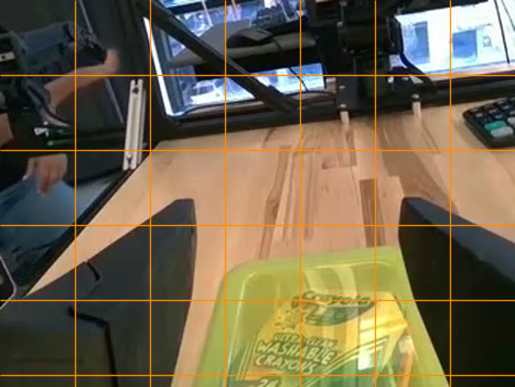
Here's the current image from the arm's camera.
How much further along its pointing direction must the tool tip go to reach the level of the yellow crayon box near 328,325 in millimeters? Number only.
178

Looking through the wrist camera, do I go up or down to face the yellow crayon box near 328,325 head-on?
down

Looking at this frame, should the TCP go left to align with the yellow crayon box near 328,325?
no

